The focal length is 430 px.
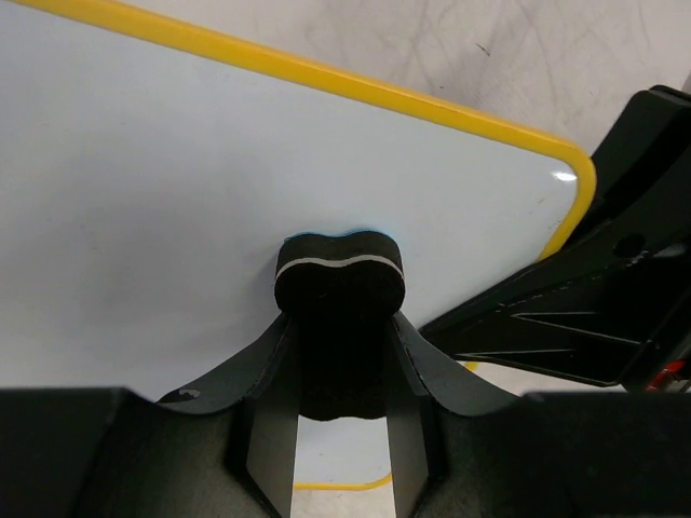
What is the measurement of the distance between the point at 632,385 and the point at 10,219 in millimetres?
223

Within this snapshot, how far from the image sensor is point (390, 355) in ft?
0.364

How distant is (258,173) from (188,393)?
2.58 inches

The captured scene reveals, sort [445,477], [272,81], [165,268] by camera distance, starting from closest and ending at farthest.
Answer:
[445,477]
[272,81]
[165,268]

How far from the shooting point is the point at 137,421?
0.036m

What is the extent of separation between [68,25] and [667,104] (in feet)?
0.605

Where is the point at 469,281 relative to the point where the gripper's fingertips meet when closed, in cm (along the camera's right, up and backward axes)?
(4.4, 1.2, 0.0)

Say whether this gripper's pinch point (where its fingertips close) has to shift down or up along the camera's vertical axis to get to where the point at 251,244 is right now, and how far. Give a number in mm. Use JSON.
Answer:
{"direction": "up", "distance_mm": 24}

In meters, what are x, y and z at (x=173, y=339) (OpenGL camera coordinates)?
(-0.063, -0.027, -0.153)

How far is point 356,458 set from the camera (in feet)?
0.697

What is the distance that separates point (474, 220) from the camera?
0.445 feet

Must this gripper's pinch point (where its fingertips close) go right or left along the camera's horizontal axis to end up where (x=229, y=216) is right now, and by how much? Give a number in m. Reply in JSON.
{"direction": "left", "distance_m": 0.033}

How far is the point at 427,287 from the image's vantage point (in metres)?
0.149

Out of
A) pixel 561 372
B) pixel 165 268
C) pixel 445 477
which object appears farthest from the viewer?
pixel 561 372

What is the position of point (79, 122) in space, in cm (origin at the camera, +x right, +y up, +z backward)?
(-7.1, 3.8, -11.1)

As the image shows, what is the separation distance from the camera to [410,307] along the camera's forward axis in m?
0.155

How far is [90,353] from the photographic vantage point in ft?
0.497

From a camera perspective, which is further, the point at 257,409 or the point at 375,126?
the point at 375,126

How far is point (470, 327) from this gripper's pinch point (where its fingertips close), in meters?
0.047

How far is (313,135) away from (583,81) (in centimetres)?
29.0

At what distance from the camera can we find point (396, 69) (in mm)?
270

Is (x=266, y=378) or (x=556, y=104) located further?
(x=556, y=104)

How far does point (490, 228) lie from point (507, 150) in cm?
2.6

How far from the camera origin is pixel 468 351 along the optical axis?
0.526 ft

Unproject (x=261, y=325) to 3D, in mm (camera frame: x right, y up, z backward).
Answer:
(-31, -21, -153)

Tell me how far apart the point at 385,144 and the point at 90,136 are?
8.0 centimetres

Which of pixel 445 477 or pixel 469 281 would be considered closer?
pixel 445 477
